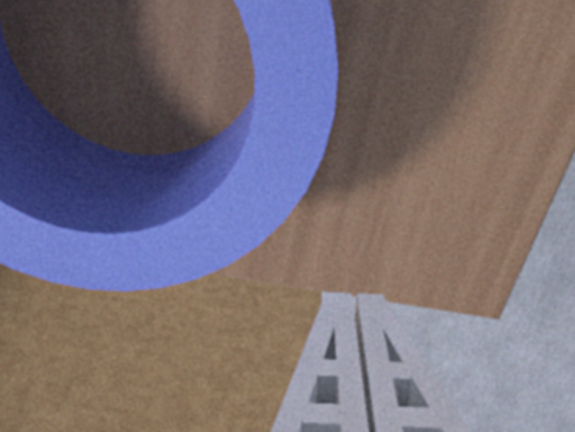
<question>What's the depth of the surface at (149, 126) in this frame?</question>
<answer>The depth is 18.5 centimetres.</answer>
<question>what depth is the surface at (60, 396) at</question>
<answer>About 56.8 centimetres.</answer>
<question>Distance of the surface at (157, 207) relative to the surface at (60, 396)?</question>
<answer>The distance is about 48.2 centimetres.</answer>
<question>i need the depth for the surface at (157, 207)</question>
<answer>Around 15.7 centimetres.</answer>
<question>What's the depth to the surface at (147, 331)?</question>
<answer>The camera is 66.7 centimetres from the surface at (147, 331).</answer>
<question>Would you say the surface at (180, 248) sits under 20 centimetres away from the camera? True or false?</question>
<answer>True.</answer>
